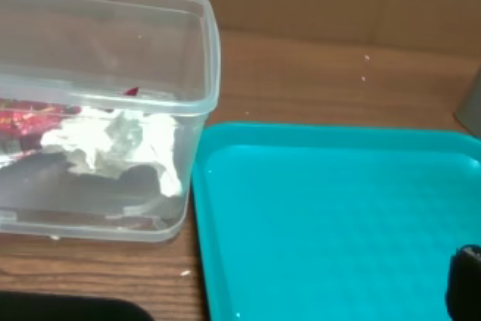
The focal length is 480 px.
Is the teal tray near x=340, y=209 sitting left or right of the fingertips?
Going by the photo, right.
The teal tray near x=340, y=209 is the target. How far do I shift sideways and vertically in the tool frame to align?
It's 9.0cm to the right and 16.5cm down in the gripper's frame.
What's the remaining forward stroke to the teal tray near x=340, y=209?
Approx. 21.7cm.
